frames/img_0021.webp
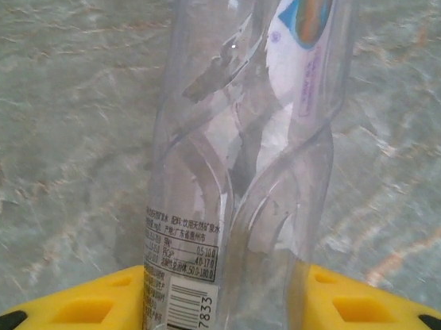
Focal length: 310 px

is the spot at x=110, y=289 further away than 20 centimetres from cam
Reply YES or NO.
NO
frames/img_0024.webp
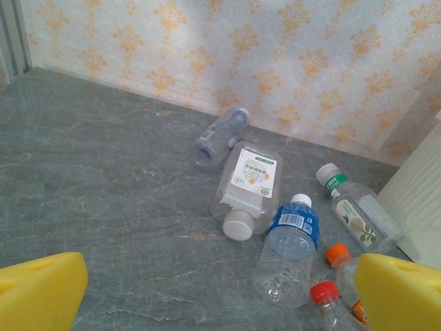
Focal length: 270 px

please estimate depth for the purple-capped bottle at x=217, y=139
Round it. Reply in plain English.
From the look of it, the purple-capped bottle at x=217, y=139 is 44 centimetres from the camera.
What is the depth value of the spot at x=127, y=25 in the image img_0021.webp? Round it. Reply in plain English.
The image puts the spot at x=127, y=25 in the image img_0021.webp at a depth of 12 centimetres.
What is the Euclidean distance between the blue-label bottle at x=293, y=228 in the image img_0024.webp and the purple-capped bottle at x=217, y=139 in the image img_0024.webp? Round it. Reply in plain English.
From the blue-label bottle at x=293, y=228 in the image img_0024.webp to the purple-capped bottle at x=217, y=139 in the image img_0024.webp it is 19 centimetres.
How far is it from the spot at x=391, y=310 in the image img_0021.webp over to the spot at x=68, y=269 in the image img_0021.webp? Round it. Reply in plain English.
The direct distance between the spot at x=391, y=310 in the image img_0021.webp and the spot at x=68, y=269 in the image img_0021.webp works out to 11 centimetres.
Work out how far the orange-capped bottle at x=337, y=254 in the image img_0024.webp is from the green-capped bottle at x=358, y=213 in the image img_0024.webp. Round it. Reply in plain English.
distance from the orange-capped bottle at x=337, y=254 in the image img_0024.webp to the green-capped bottle at x=358, y=213 in the image img_0024.webp is roughly 8 centimetres
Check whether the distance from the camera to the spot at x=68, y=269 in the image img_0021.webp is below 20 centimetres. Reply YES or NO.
YES
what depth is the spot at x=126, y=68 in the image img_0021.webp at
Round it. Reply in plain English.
Measured from the camera, the spot at x=126, y=68 in the image img_0021.webp is 12 centimetres away.
